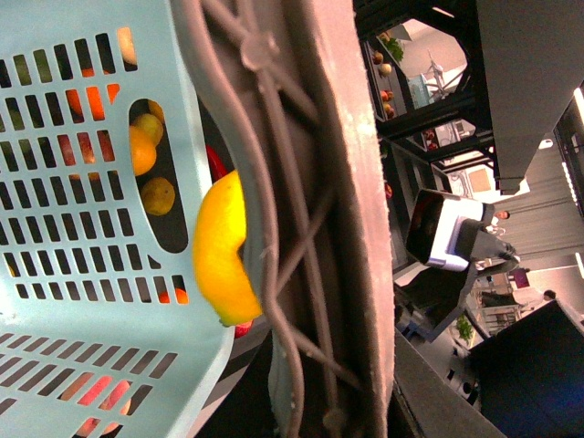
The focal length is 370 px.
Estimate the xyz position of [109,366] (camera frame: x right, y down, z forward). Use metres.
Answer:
(-0.123, 0.098, 0.246)

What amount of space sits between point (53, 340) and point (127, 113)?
174mm

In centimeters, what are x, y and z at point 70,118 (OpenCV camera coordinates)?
(-15.1, -7.1, 24.7)

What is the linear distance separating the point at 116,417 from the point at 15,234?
16.0 cm

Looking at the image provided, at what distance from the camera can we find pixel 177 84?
0.223 metres

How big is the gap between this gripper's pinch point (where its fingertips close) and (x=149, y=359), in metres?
0.197

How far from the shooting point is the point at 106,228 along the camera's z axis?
270mm

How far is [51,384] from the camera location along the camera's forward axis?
0.235m

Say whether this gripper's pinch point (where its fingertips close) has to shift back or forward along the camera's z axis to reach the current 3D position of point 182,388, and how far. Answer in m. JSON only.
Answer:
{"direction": "forward", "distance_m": 0.124}

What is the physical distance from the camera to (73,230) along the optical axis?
0.277 meters

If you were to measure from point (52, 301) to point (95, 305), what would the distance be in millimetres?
36

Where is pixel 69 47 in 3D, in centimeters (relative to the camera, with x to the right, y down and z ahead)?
(-14.2, -11.3, 23.2)

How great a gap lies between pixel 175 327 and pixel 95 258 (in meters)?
0.081

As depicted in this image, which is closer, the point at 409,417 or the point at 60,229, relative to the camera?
the point at 409,417

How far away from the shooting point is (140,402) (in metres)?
0.223

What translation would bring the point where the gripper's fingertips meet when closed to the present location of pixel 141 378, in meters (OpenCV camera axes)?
(-0.106, 0.080, 0.134)

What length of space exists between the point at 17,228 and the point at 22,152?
0.189ft

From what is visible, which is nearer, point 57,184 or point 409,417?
point 409,417

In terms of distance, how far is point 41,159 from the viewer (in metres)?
0.256

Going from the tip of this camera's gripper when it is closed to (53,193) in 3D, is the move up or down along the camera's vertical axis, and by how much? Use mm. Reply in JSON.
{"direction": "up", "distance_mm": 42}

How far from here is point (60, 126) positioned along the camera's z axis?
0.248m

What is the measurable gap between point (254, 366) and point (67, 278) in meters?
0.269

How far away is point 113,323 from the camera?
0.275 meters

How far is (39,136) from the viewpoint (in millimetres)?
251
